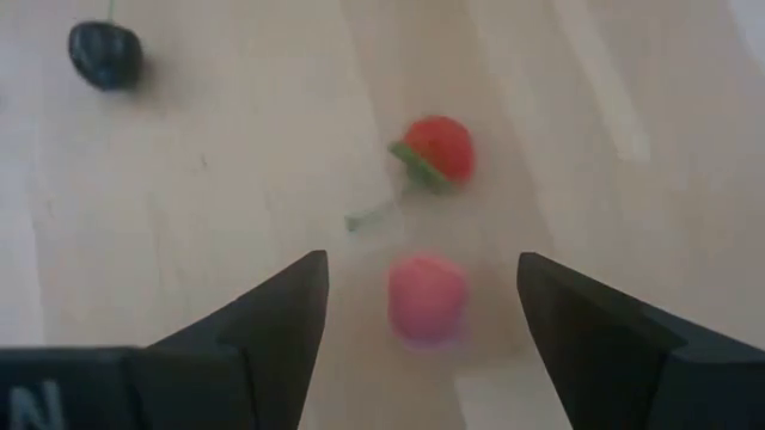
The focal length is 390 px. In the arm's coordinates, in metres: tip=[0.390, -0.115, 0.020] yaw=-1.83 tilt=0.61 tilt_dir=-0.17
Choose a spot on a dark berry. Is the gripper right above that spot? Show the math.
Dark berry: pixel (105, 54)
Where the gripper would land: (416, 285)
Error right in the picture ≈ -0.117 m
Error up in the picture ≈ 0.087 m
Picture right, in the arm's axes = (cos(yaw), sin(yaw)) = (cos(-1.83), sin(-1.83)) = (-0.256, -0.967)
Picture up, in the arm's axes = (-sin(yaw), cos(yaw)) = (0.967, -0.256)
Move = error right × picture right + error up × picture up = -0.117 × (-0.256, -0.967) + 0.087 × (0.967, -0.256) = (0.114, 0.091) m
Goal = tip + move = (0.390, -0.115) + (0.114, 0.091) = (0.504, -0.024) m
Length of the move = √(0.114² + 0.091²) = 0.146 m
Lined up (within 0.02 m)? 0.146 ≥ 0.02, so no
